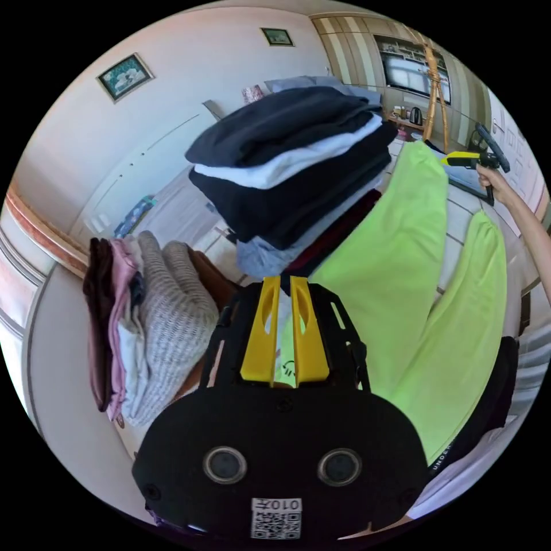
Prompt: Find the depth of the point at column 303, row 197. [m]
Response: 0.206 meters

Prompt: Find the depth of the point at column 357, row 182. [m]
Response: 0.242 meters

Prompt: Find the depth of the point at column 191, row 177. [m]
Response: 0.317 meters

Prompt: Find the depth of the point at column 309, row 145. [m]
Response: 0.167 meters

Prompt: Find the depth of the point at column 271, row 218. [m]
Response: 0.207 meters

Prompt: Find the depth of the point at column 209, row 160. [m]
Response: 0.200 meters

